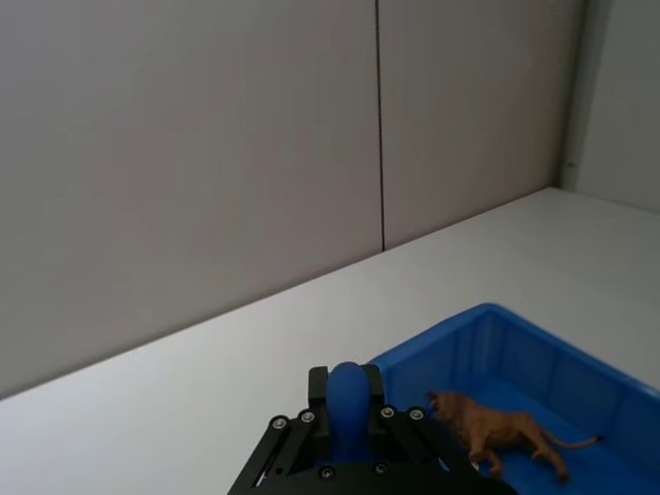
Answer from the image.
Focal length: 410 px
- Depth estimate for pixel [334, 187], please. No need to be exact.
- roughly 52 cm
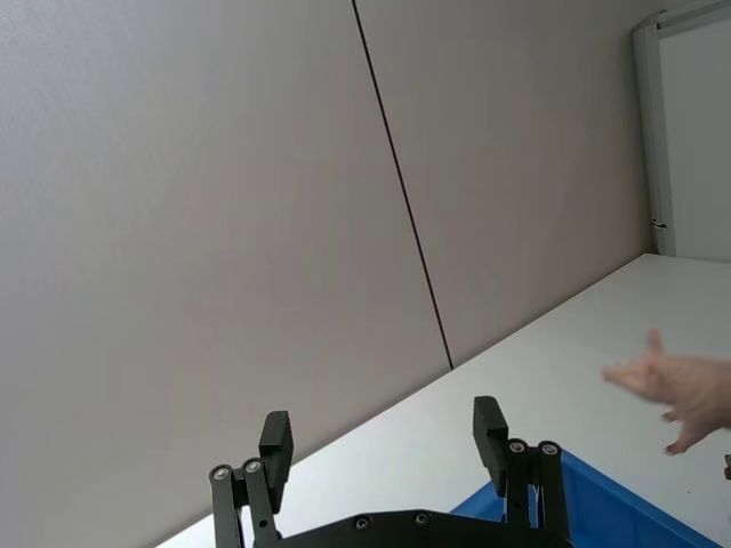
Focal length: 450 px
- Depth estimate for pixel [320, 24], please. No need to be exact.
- roughly 46 cm
